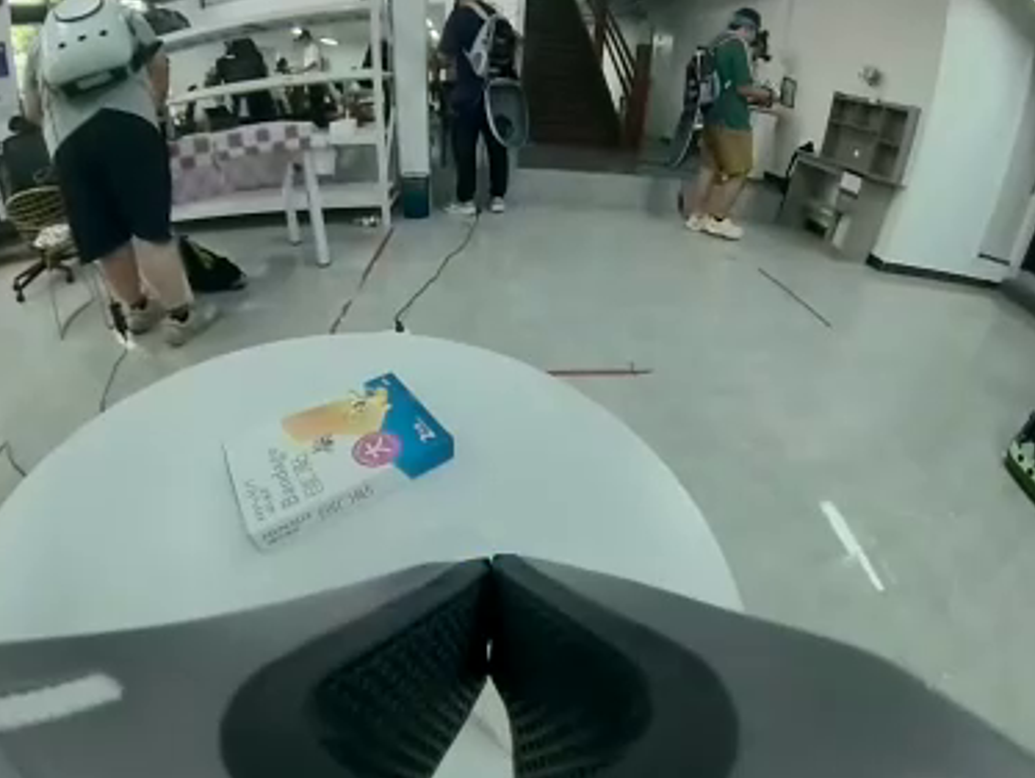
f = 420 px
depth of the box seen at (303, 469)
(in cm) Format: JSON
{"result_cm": 23.0}
